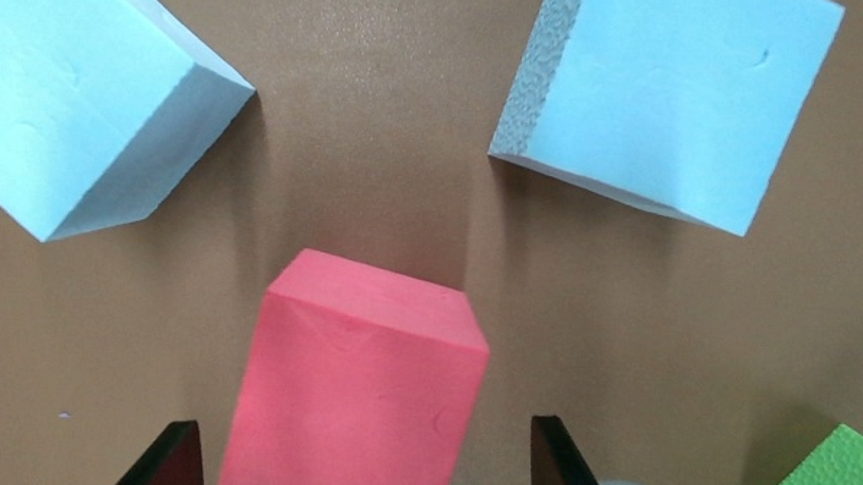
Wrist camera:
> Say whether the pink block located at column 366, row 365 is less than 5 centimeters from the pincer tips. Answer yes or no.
yes
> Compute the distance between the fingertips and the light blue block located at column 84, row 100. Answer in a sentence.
It measures 11.5 centimeters.
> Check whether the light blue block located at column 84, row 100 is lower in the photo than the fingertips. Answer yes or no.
No.
